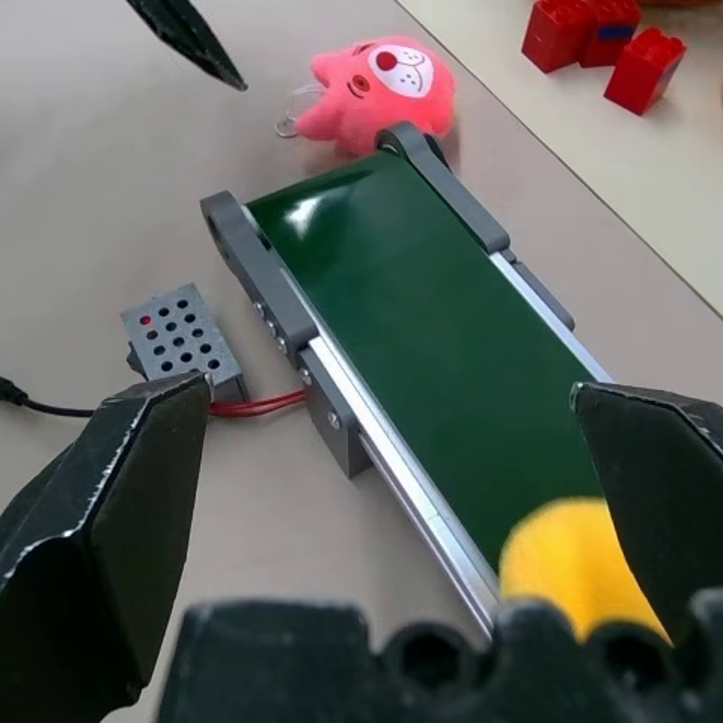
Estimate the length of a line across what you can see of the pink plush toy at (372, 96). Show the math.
Real size ≈ 9.0 cm
Edges: (305, 112), (452, 77)
Size in pixels = √((452 - 305)² + (112 - 77)²) = 151 px
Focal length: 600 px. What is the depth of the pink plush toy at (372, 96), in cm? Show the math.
Distance from the camera = focal length × real size / size in pixels = 600 × 9.0 / 151 = 35.8 cm
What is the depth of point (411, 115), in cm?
33.4
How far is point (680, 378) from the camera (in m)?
0.307
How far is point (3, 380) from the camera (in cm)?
28.5
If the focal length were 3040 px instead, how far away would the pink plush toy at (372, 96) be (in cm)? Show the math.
Distance from the camera = focal length × real size / size in pixels = 3040 × 9.0 / 151 = 181.2 cm
